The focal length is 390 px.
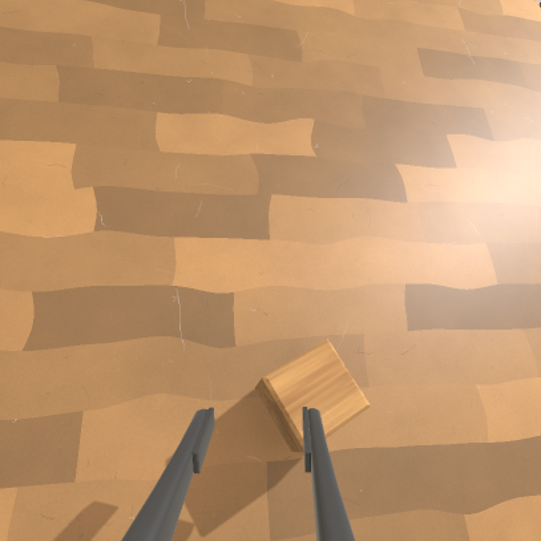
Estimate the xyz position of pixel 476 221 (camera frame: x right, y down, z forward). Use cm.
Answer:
(11.3, -2.7, 20.7)

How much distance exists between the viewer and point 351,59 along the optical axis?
246 millimetres

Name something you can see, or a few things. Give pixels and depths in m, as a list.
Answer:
- block (311, 388): 0.130 m

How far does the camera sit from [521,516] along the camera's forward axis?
0.147 m

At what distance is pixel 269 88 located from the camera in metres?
0.225

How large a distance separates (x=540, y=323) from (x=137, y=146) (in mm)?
219

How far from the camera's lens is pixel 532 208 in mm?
217

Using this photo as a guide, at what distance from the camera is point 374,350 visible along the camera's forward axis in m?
0.169

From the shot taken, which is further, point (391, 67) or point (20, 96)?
point (391, 67)

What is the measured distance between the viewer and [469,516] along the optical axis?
0.144 m

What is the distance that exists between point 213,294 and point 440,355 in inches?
4.22

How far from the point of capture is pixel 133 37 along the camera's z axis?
0.226 metres

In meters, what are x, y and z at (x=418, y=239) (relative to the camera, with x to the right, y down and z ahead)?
(0.077, -0.016, 0.197)

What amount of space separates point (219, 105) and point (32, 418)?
16.9cm

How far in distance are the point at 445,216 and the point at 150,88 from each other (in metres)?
0.170

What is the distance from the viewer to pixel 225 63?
228mm
